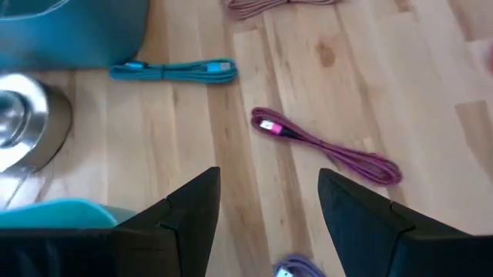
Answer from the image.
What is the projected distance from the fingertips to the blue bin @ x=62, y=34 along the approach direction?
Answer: approx. 6.8 inches
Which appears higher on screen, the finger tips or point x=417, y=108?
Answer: point x=417, y=108
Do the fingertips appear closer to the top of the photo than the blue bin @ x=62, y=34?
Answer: no
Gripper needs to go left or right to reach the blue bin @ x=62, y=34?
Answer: left
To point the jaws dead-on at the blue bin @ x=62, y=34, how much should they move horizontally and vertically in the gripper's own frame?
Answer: left: 7.8 inches, then up: 2.8 inches
